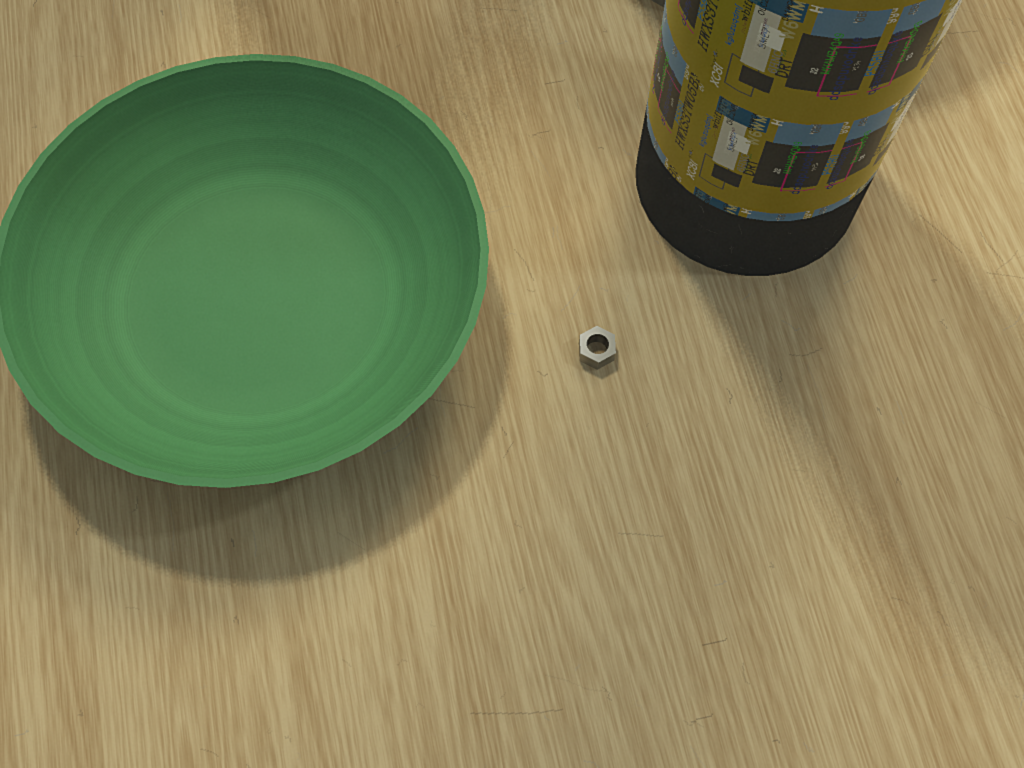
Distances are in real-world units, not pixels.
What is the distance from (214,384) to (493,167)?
0.454 ft

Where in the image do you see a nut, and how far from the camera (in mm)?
[601,338], 458 mm

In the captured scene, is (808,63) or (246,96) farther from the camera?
(246,96)

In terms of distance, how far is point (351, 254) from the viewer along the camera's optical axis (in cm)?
47.0

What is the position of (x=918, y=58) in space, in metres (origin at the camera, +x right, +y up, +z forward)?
(0.121, 0.097, 0.370)

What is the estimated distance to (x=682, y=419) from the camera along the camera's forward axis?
0.45 m

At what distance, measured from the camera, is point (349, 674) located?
0.41m

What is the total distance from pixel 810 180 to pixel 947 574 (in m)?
0.14

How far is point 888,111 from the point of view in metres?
0.39

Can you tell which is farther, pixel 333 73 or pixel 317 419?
pixel 333 73

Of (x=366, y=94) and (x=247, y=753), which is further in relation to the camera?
(x=366, y=94)

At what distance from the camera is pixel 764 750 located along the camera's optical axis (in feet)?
1.32

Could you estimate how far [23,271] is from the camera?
1.441 feet

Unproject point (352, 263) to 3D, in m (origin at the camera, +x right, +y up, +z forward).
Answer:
(-0.060, 0.045, 0.469)

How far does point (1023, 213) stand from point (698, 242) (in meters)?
0.13

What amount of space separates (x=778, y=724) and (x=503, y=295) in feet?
0.59

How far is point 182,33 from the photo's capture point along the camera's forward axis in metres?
0.52

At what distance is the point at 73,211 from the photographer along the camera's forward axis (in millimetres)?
458
